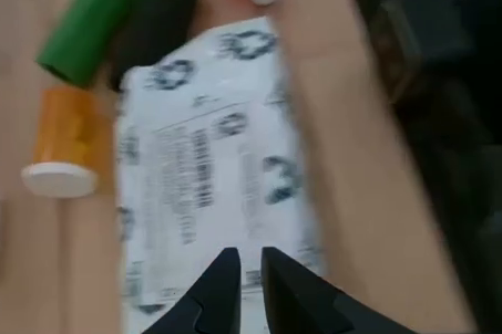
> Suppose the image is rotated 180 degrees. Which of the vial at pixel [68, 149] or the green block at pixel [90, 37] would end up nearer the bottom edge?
the green block
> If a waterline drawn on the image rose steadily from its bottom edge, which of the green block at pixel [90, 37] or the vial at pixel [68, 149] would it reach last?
the green block
